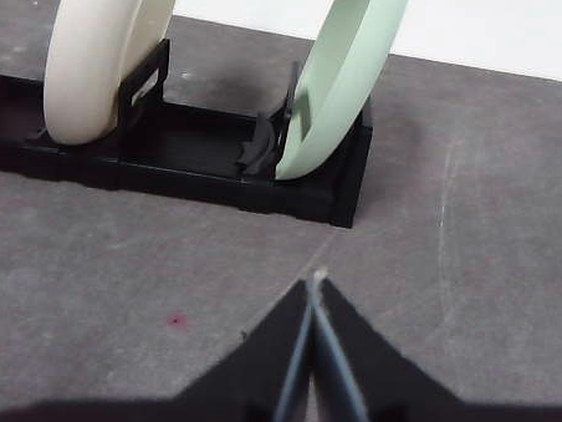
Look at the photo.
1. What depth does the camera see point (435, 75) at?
About 0.698 metres.
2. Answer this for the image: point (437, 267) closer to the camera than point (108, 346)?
Nope.
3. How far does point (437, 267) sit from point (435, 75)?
About 0.392 metres.
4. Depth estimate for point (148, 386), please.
About 0.278 metres.
